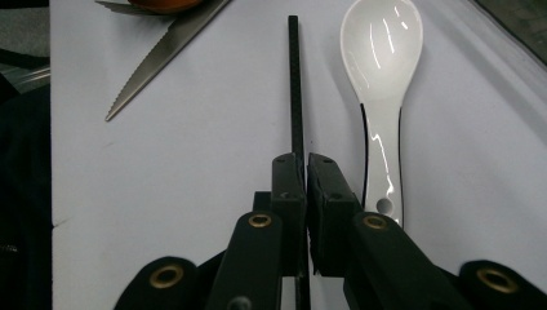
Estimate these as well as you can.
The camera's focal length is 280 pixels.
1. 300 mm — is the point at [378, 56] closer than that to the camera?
yes
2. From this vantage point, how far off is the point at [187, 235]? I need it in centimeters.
approximately 12.5 cm
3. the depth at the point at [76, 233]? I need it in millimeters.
approximately 130 mm
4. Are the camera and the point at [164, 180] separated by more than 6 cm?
yes
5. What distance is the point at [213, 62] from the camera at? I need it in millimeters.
approximately 170 mm
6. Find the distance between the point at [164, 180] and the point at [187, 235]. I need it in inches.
approximately 1.2 in
